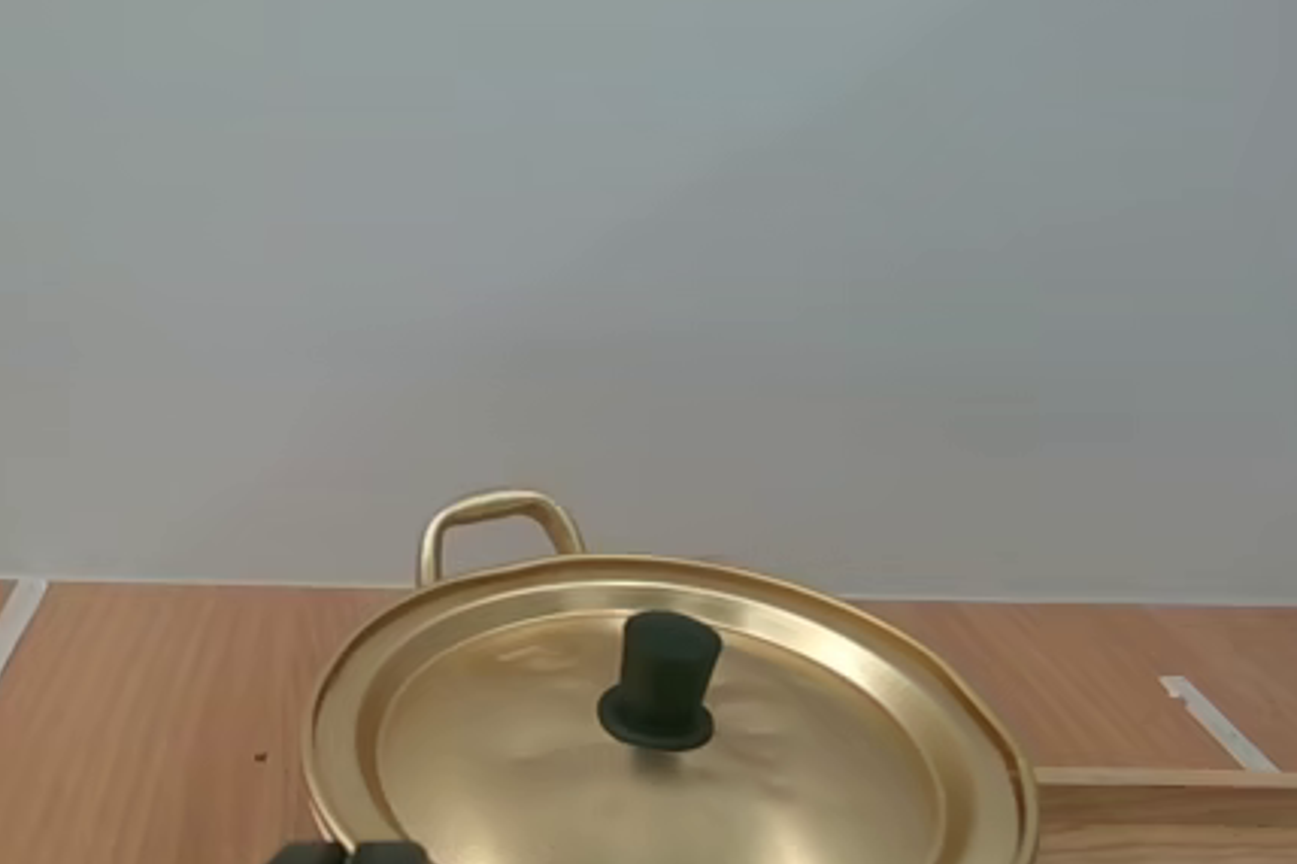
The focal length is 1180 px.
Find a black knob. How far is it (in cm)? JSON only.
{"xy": [656, 707], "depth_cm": 27.0}
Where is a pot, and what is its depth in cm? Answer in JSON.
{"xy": [722, 823], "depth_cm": 25.3}
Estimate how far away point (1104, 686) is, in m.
0.448
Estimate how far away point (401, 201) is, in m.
0.415
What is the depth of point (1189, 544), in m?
0.494
